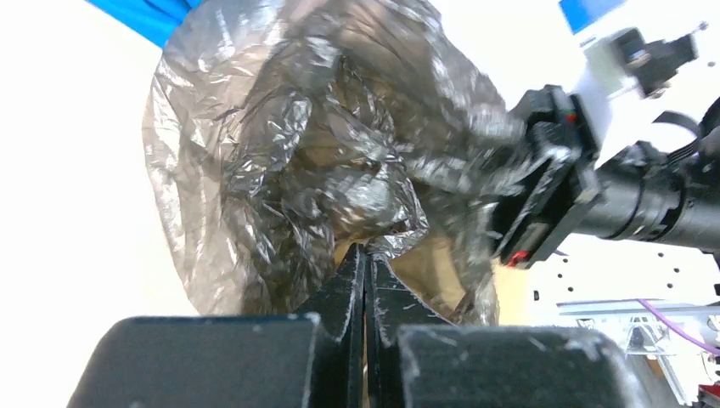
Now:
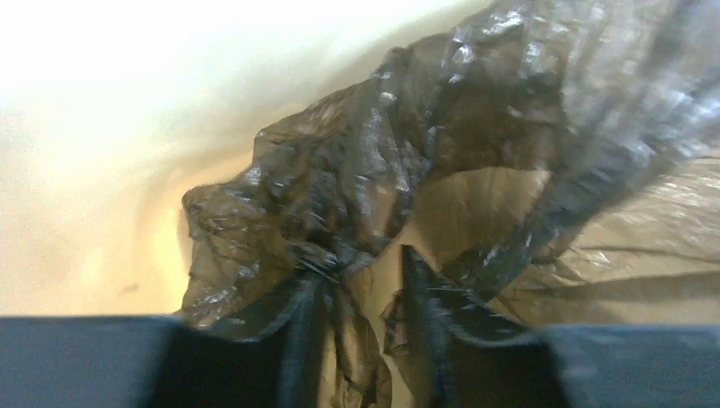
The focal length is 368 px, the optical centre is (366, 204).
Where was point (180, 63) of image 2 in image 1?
[84, 147]
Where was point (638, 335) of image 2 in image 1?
on the gripper
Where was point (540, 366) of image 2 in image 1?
on the gripper
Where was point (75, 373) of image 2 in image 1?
on the gripper
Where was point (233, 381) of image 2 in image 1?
on the gripper
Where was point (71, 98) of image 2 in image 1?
out of view
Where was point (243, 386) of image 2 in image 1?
on the gripper
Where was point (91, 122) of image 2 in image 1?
out of view
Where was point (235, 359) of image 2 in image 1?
on the gripper
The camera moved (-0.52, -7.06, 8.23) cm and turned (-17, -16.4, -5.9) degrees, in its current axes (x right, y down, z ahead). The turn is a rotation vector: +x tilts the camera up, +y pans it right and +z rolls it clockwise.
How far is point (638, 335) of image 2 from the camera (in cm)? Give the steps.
Match in image 1: it moves with the camera, so can't triangulate
Depth by eye ≈ 3.7 cm
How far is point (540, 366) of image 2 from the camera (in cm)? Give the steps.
Match in image 1: it moves with the camera, so can't triangulate
Depth by eye ≈ 5.0 cm
